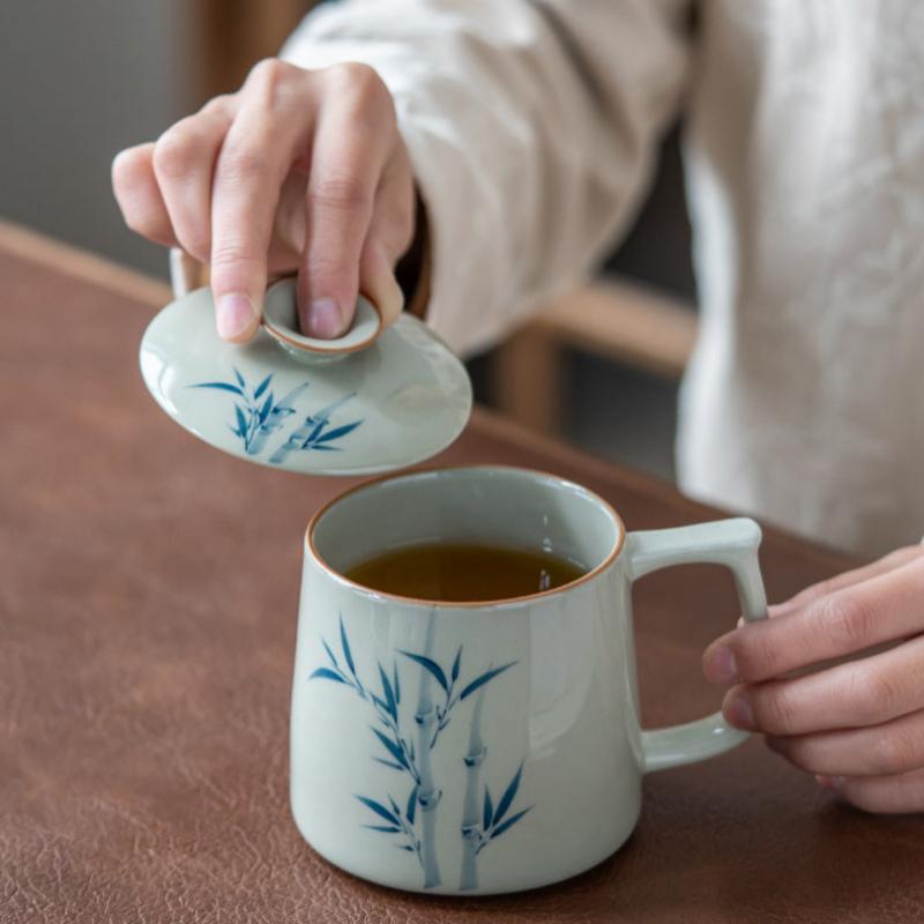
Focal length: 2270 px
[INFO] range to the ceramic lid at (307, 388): 0.580 m
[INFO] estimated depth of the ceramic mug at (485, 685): 0.555 m
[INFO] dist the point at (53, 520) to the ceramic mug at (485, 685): 0.253 m
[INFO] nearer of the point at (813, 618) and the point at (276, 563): the point at (813, 618)
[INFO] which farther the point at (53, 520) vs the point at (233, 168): the point at (53, 520)
